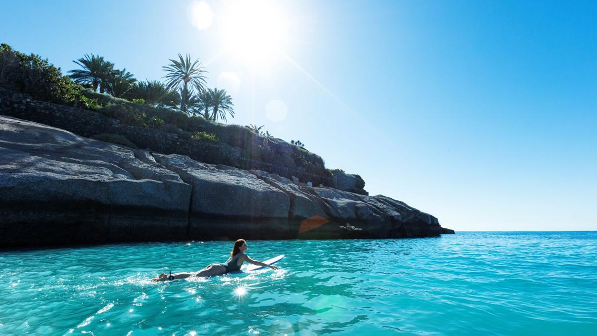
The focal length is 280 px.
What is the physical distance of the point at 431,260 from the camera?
10547 millimetres

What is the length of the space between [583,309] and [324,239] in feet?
44.3

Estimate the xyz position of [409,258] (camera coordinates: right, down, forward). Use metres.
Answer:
(4.36, 3.57, 10.83)

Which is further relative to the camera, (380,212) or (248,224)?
(380,212)

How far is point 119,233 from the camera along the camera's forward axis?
464 inches

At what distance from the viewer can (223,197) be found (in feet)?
47.0

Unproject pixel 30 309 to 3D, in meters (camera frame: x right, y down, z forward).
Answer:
(-4.16, 2.20, 4.20)

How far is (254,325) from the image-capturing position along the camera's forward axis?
378 centimetres

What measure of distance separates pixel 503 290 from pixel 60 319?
8.31 meters

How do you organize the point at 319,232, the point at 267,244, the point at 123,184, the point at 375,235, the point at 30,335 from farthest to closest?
the point at 375,235
the point at 319,232
the point at 267,244
the point at 123,184
the point at 30,335

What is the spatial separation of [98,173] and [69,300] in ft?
27.9

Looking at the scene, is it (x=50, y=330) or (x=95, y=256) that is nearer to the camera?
(x=50, y=330)

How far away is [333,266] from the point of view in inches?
332

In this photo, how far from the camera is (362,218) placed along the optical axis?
800 inches

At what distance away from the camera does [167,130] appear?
22645 millimetres

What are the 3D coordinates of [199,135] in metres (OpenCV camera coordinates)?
(-8.48, -2.76, 23.51)

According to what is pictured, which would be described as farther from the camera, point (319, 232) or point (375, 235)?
point (375, 235)

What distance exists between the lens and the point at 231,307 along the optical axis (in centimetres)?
455

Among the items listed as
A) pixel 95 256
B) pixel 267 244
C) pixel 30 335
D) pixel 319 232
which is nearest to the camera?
pixel 30 335

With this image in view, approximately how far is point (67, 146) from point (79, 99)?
29.9 ft

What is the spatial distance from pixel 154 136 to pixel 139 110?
14.1 ft

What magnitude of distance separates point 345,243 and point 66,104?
20.6 m

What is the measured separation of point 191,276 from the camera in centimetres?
637
